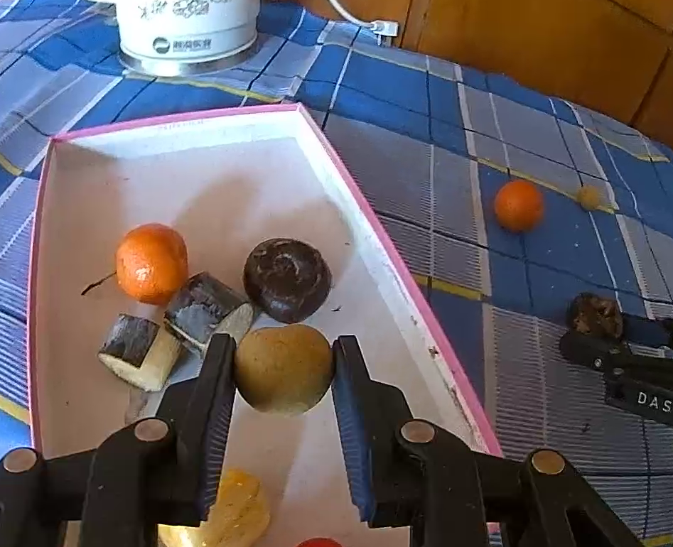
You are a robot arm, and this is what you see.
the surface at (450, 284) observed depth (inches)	10.8
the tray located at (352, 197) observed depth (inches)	10.3
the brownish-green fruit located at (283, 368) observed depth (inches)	4.2
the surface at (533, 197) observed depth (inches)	11.9
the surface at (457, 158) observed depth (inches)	14.4
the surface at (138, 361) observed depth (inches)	6.6
